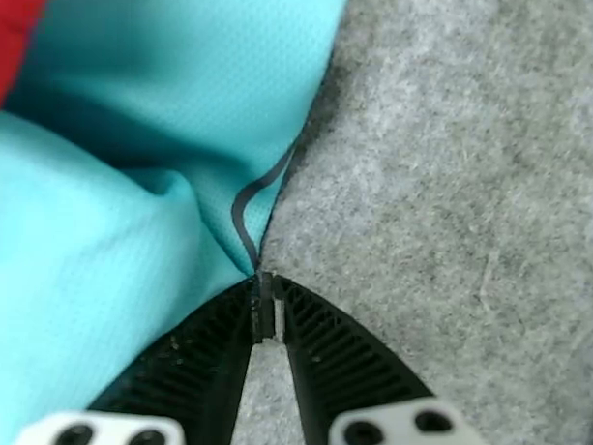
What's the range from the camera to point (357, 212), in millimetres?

The z-distance from the camera to point (357, 212) is 126mm.

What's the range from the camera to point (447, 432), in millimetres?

The z-distance from the camera to point (447, 432) is 75mm.

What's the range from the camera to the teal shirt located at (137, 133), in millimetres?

The z-distance from the camera to the teal shirt located at (137, 133) is 100mm.

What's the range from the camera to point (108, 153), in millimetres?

The z-distance from the camera to point (108, 153) is 103mm.

